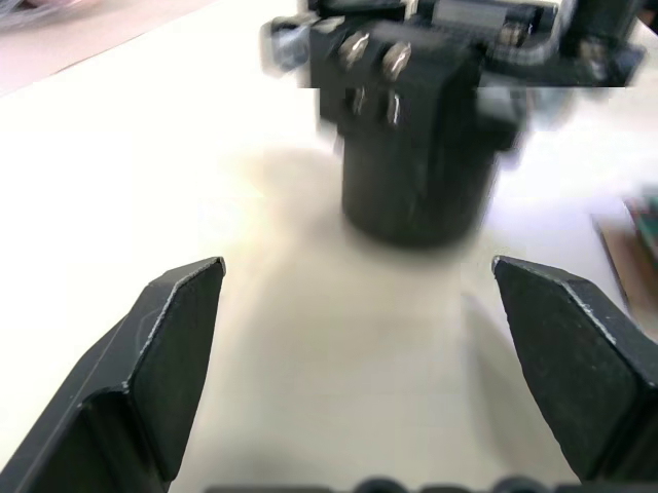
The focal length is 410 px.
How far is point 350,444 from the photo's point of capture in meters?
0.087

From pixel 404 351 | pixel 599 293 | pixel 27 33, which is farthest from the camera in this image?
pixel 27 33

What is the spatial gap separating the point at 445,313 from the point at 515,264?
29 mm

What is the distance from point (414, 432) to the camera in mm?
89

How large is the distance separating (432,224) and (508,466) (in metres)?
0.065

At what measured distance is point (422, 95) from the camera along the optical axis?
85mm

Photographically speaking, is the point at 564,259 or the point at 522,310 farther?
the point at 564,259

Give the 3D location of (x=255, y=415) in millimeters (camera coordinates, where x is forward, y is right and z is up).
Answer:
(91, -17, -39)

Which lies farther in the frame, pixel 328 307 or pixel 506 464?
pixel 328 307

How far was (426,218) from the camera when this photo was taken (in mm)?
119

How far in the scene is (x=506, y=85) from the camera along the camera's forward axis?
84 mm

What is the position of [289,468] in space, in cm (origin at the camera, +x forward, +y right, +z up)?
(8.2, -0.8, -4.6)

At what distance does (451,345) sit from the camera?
4.20 inches

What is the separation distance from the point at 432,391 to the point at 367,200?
5.8cm

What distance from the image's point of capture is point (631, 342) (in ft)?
0.201

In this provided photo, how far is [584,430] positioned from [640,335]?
0.73 inches

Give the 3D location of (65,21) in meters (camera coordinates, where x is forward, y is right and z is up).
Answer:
(0.342, -0.224, 0.189)

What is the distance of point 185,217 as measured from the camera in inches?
5.81

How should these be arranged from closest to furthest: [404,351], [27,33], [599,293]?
[599,293]
[404,351]
[27,33]

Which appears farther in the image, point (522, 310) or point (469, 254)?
point (469, 254)

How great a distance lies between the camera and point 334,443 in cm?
8.7

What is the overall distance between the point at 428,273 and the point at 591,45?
0.070 meters

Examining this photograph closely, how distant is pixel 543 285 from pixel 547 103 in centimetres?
3.8
